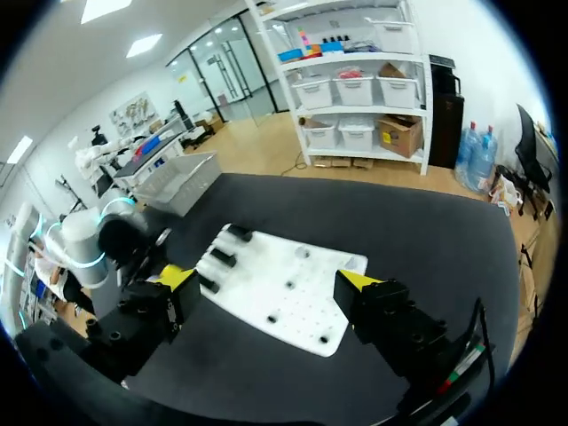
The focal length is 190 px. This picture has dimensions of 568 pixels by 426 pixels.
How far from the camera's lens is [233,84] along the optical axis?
11.163 feet

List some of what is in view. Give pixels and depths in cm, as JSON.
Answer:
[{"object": "board", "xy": [285, 288], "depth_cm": 26.6}]

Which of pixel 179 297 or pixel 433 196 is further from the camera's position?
pixel 433 196

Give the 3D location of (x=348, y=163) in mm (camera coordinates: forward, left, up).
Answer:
(1605, -696, 397)

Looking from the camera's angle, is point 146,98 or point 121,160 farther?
point 146,98

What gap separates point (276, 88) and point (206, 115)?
1.771m

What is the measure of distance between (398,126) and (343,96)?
1.567ft

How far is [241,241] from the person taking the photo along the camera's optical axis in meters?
0.363

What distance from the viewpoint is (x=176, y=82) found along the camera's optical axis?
3792mm

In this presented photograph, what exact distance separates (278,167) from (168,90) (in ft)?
14.210

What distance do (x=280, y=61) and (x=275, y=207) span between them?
138.0 centimetres

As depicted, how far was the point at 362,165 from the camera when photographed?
4.986 ft

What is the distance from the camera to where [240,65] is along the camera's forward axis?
2.912 m

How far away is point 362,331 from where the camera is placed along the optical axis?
0.198ft

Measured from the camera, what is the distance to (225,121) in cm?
422.3

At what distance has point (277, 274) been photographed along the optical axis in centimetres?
28.9

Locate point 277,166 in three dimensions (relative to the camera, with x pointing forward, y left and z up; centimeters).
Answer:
(203.1, -5.0, 44.3)

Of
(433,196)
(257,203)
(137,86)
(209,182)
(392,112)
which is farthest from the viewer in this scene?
(137,86)
